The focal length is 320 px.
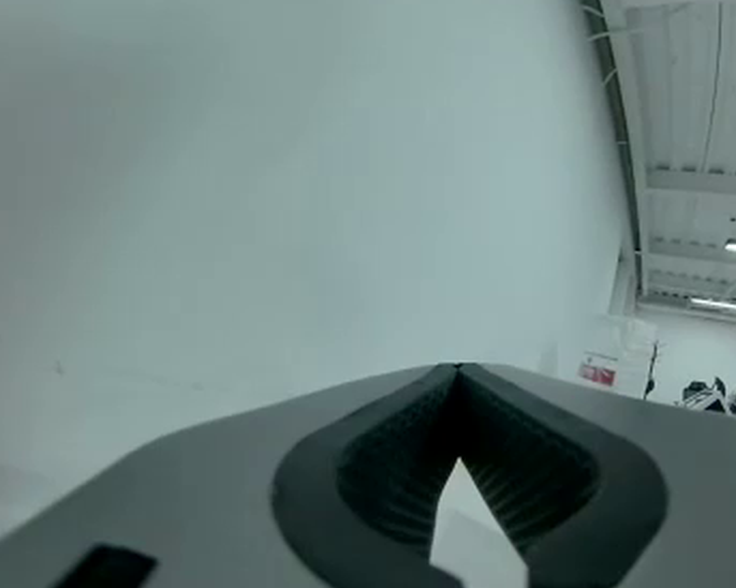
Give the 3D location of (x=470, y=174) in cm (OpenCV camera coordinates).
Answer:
(22.6, -26.5, 66.9)

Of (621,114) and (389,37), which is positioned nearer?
(389,37)

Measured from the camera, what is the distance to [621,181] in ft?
6.759

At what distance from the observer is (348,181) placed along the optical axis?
47.9cm

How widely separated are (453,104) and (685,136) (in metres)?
2.373

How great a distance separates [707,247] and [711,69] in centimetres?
290.5

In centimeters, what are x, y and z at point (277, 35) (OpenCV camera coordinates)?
(-13.6, -31.8, 34.1)

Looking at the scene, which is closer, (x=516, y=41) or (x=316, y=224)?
(x=316, y=224)

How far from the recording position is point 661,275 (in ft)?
11.797

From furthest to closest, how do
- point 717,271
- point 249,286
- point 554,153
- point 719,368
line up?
1. point 719,368
2. point 717,271
3. point 554,153
4. point 249,286

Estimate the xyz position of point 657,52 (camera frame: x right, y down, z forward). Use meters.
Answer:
(1.602, -1.322, 1.014)

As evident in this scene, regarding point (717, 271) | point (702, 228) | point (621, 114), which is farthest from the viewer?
point (717, 271)

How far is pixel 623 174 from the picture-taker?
2083 mm

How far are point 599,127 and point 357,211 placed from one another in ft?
5.923

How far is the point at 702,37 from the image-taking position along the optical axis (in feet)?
2.461

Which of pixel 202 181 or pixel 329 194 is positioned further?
pixel 329 194

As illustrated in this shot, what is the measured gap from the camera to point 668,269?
330.0 cm

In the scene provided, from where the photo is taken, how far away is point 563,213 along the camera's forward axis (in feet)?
3.800

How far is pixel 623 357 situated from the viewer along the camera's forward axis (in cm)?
99.6

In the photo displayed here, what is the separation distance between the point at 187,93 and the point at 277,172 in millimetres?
144

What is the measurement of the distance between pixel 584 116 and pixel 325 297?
153.6cm

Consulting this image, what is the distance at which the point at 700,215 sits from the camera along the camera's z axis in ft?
7.086

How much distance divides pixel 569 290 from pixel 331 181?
4.664ft
